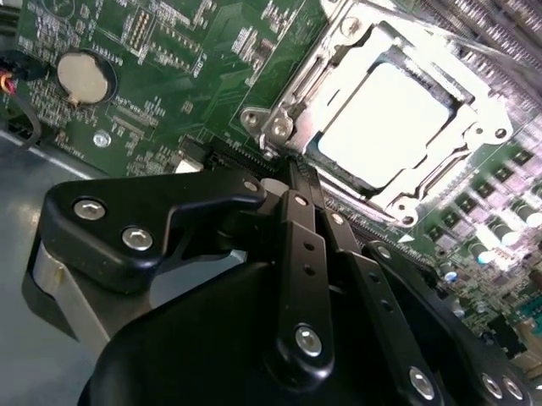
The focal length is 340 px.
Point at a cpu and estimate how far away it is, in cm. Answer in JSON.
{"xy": [385, 123], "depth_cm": 13.9}
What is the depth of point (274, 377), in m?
0.063
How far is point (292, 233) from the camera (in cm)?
9.6
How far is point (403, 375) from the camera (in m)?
0.066
